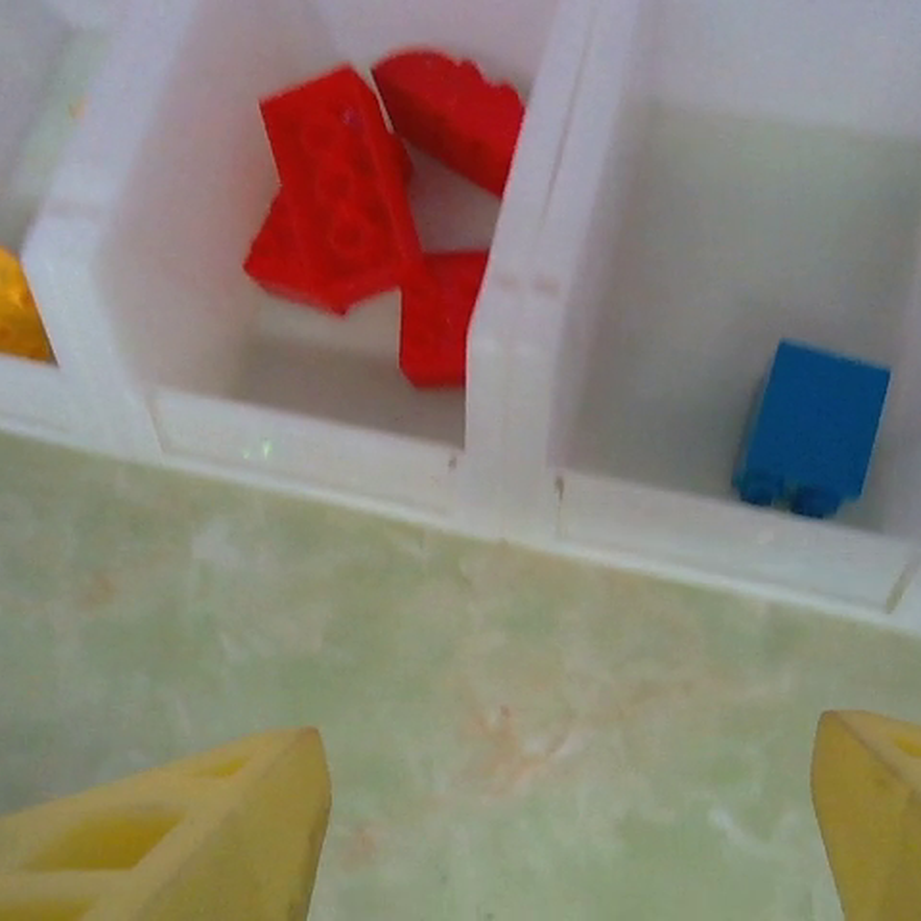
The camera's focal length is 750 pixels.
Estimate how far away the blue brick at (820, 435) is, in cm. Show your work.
Physical size ≈ 3.4 cm
Edge pixels: (750, 415), (872, 451)
Apparent size = √((872 − 750)² + (451 − 415)²) = 127 px
Depth = focal length × physical size ÷ apparent size = 750 × 3.4 ÷ 127 = 20.1 cm
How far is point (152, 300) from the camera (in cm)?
21.0
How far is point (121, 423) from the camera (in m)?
0.218
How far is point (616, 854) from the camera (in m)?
0.217
